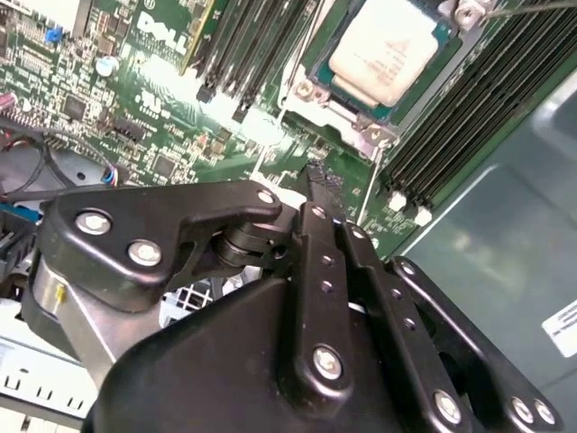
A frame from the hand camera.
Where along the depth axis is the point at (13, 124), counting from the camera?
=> 205 mm
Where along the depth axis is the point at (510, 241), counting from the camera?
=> 173 mm
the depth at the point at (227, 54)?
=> 182 mm
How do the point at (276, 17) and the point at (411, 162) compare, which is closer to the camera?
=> the point at (276, 17)
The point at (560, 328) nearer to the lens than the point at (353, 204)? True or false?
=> true
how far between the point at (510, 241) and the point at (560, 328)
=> 49 mm
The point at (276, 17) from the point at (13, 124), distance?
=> 163 mm
